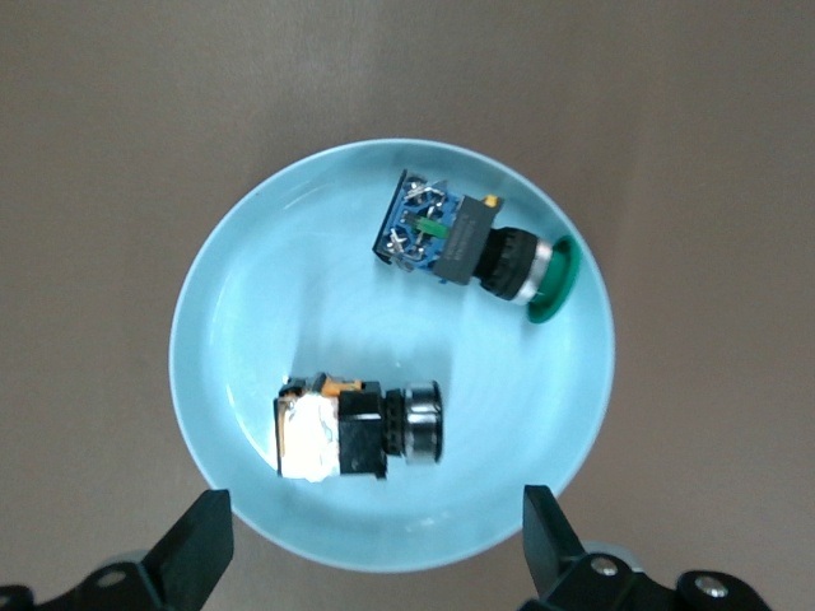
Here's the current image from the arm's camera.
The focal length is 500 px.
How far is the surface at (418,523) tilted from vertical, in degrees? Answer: 60°
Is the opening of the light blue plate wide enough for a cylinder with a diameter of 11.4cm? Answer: Yes
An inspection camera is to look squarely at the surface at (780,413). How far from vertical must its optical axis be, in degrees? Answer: 0°
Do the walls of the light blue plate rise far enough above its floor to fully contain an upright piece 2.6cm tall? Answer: No
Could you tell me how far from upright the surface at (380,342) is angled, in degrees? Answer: 90°
